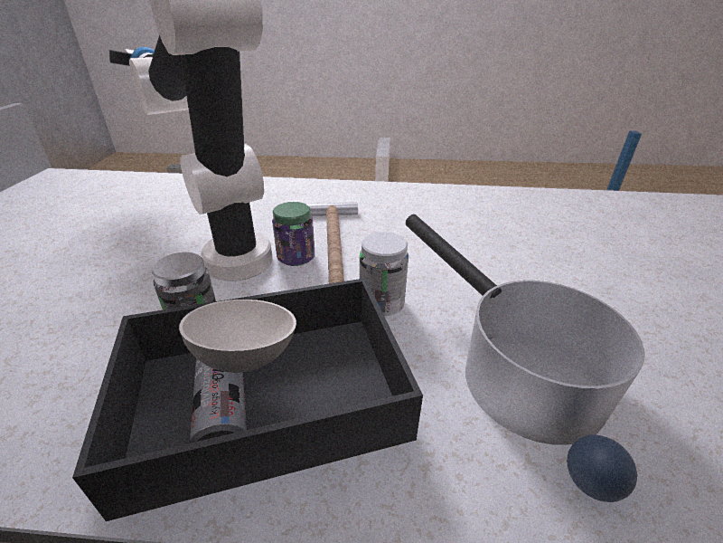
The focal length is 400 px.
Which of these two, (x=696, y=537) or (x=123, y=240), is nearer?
(x=696, y=537)

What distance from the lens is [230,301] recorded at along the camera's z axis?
0.478m

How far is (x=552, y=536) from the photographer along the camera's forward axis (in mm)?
353

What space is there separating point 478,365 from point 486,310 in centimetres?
8.4

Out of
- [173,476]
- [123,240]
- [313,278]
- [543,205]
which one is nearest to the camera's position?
[173,476]

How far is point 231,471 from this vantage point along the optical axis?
369 mm

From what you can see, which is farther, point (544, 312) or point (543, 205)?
point (543, 205)

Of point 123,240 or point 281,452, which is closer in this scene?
point 281,452

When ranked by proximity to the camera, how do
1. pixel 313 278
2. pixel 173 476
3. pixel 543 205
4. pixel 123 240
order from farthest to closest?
1. pixel 543 205
2. pixel 123 240
3. pixel 313 278
4. pixel 173 476

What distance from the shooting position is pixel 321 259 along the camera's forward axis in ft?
2.351

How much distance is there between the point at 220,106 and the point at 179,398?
357 millimetres

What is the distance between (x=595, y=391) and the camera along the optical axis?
0.371 meters

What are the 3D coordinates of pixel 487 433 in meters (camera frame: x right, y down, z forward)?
(0.137, 0.177, 0.434)

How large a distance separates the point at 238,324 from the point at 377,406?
0.204 meters

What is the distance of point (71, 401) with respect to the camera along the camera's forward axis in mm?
464

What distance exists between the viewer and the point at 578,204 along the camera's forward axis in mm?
917

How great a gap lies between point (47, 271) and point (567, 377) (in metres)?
0.821

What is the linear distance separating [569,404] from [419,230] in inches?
11.37

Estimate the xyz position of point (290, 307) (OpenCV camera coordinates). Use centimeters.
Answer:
(-9.4, 4.7, 52.7)

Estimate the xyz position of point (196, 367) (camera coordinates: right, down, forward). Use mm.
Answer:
(-186, 109, 450)

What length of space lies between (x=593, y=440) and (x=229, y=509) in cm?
34.4

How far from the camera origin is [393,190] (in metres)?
0.971

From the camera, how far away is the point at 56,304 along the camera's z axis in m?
0.606
